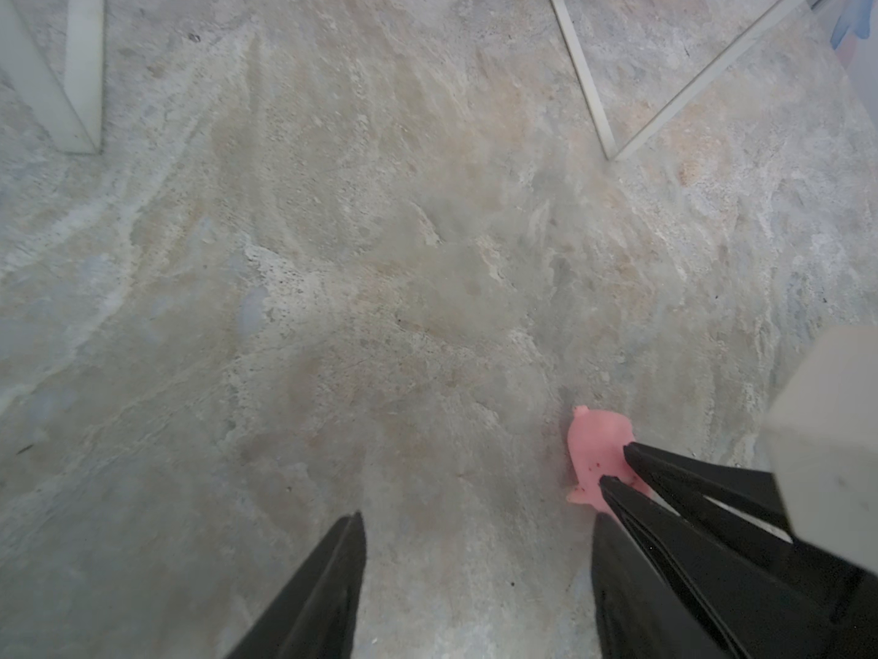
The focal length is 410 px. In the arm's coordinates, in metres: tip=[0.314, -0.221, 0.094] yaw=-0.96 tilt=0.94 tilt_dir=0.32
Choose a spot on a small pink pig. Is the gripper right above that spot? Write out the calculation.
Small pink pig: at (602, 430)
Where the gripper would land: (401, 514)
Gap right in the picture ≈ 0.090 m
Gap up in the picture ≈ 0.032 m
Picture right, in the arm's axes = (cos(yaw), sin(yaw)) = (cos(-0.96), sin(-0.96)) = (0.574, -0.819)
Picture up, in the arm's axes = (-sin(yaw), cos(yaw)) = (0.819, 0.574)
Move = gap right * picture right + gap up * picture up = 0.090 * (0.574, -0.819) + 0.032 * (0.819, 0.574) = (0.078, -0.055) m
Goal = tip + move = (0.314, -0.221) + (0.078, -0.055) = (0.392, -0.276) m
Length of the move = sqrt(0.078^2 + (-0.055)^2) = 0.095 m
Lined up (within 0.02 m)? 0.095 >= 0.02, so no
